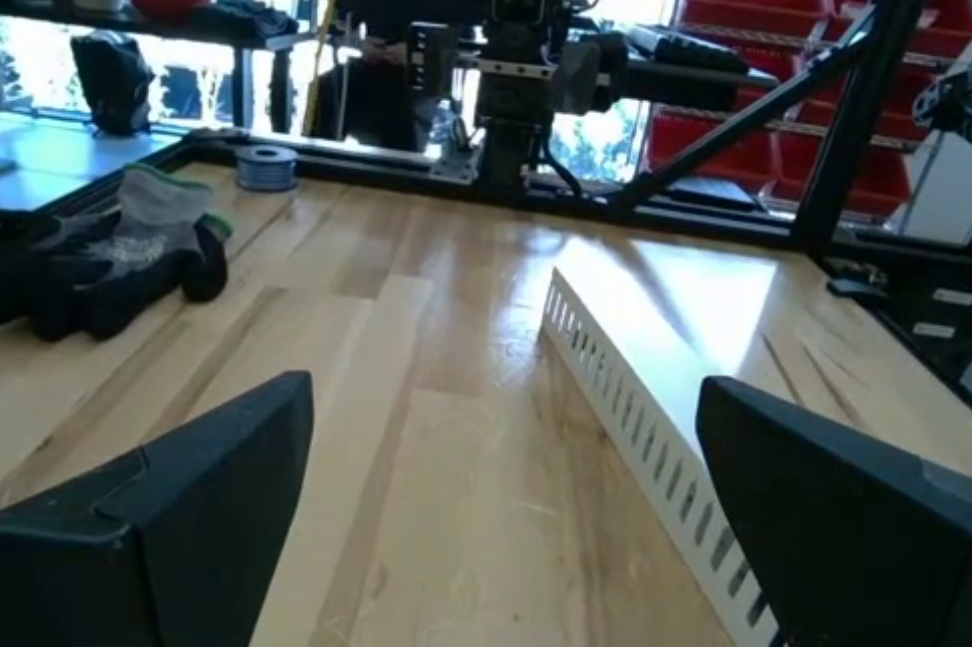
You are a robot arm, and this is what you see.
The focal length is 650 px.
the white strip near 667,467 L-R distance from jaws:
right: 10 cm
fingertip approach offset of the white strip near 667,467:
18 cm
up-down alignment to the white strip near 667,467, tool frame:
down: 14 cm
